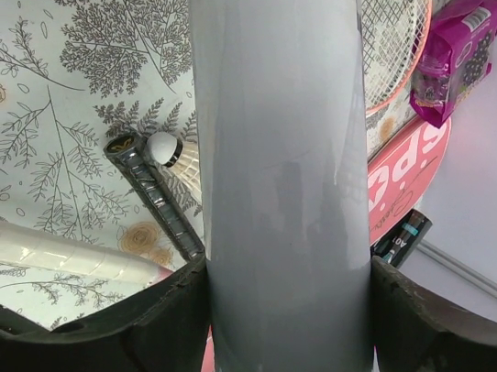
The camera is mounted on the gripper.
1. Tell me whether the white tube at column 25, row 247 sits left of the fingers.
Yep
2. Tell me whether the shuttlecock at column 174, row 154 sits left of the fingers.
Yep
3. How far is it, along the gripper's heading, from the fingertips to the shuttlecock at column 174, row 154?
0.150 m
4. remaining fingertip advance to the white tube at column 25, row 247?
0.051 m
